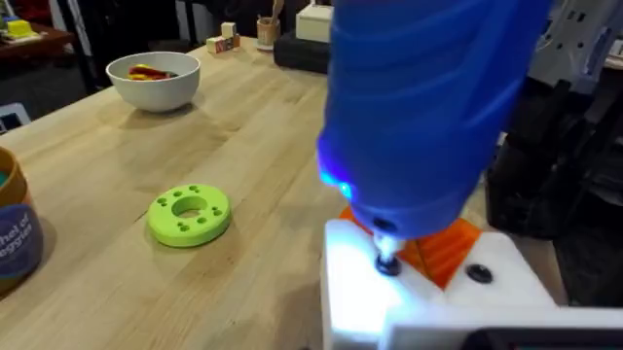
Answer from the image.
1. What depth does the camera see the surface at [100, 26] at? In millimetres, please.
2476 millimetres.
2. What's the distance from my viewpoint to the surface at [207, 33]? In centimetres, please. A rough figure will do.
305 centimetres.
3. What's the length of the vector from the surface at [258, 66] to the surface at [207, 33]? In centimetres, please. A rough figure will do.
253 centimetres.
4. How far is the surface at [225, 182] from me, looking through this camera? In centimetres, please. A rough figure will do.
47 centimetres.
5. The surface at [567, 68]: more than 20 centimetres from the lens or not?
Yes.
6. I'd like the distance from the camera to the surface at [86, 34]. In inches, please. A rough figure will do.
99 inches.
